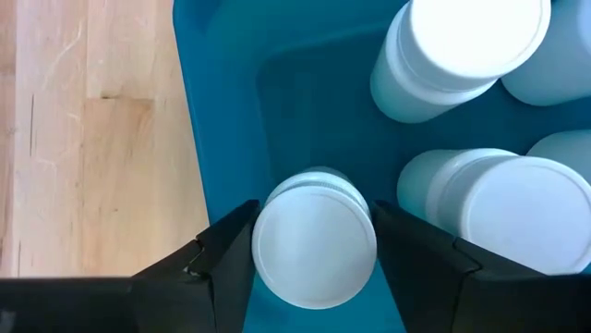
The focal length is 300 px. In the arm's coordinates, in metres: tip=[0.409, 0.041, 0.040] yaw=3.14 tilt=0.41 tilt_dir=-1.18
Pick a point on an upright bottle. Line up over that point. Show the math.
Upright bottle: at (314, 242)
Going straight down, the gripper lands at: (322, 216)
Offset right in the image ~ -0.001 m
Offset up in the image ~ -0.004 m
Image right, in the arm's axes = (cos(yaw), sin(yaw)) = (cos(3.14), sin(3.14)) = (-1.000, 0.002)
Image up, in the arm's axes = (-sin(yaw), cos(yaw)) = (-0.002, -1.000)
Move = offset right * image right + offset up * image up = -0.001 * (-1.000, 0.002) + (-0.004) * (-0.002, -1.000) = (0.001, 0.004) m
Goal = tip + move = (0.409, 0.041) + (0.001, 0.004) = (0.410, 0.045) m
Length of the move = sqrt(0.001**2 + 0.004**2) = 0.004 m
Lined up before the move (within 0.02 m)? 0.004 < 0.02, so yes
